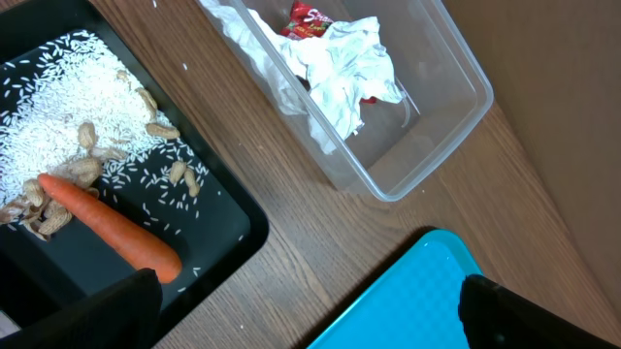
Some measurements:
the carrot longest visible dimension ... 5 inches.
